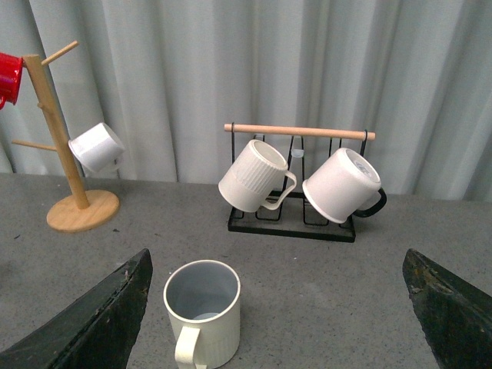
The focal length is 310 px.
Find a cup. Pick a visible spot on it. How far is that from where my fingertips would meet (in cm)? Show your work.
Where the fingertips would meet: pixel (270, 257), depth ≈ 10.0 cm
Cup: pixel (201, 311), depth ≈ 40.0 cm
Forward = object depth − fingertip depth = 40.0 − 10.0 = 30.0 cm
Right of the fingertips ≈ -6.6 cm
Down from the fingertips ≈ 14.0 cm
Distance = √(forward² + right² + down²) = √(30.0² + (-6.6)² + 14.0²) = 33.8 cm
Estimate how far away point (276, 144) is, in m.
0.554
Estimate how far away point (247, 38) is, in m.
0.555
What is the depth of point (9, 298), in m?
0.427
